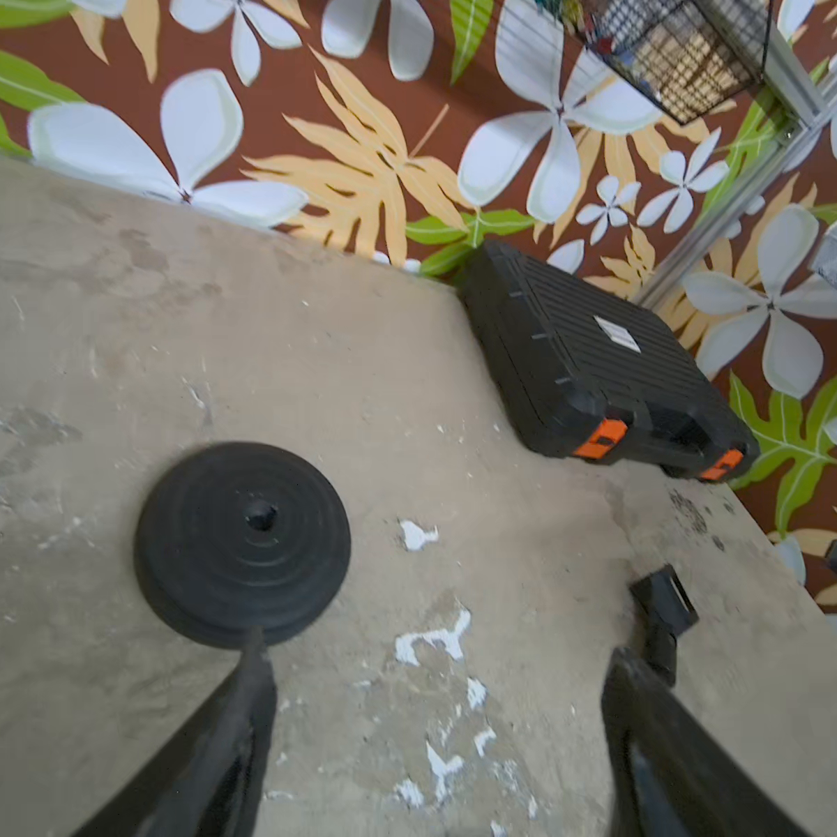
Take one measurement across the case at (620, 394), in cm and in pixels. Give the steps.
True size: about 38.8 cm
Edge pixels: (471, 325), (756, 457)
Apparent size = sqrt((756 - 471)^2 + (457 - 325)^2) = 314 px
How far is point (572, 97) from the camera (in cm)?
53.6
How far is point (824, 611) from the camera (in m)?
0.63
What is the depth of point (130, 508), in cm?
24.7
